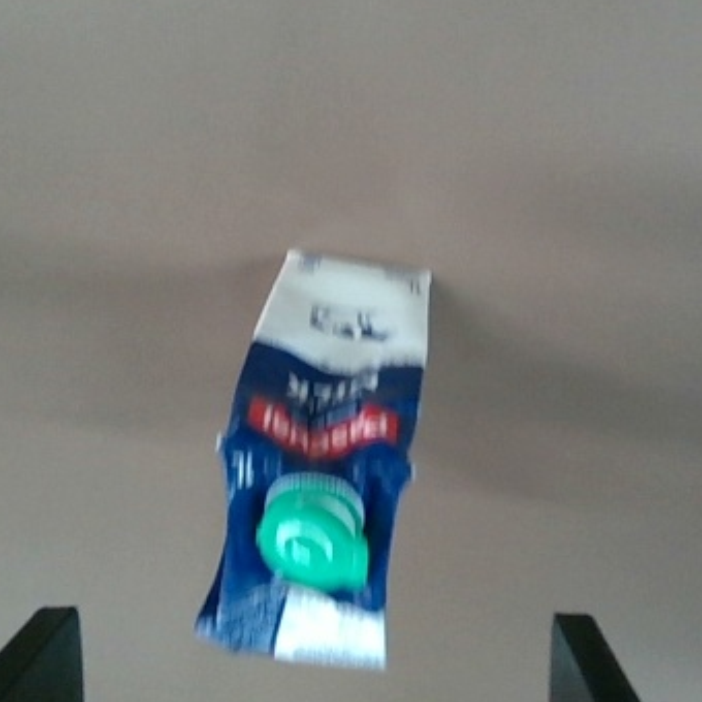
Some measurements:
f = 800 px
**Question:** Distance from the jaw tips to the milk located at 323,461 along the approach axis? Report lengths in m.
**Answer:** 0.089 m

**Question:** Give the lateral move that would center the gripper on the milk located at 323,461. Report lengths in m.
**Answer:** 0.005 m to the left

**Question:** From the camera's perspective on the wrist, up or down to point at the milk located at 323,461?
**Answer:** Up

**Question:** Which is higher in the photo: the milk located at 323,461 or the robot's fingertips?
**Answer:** The milk located at 323,461

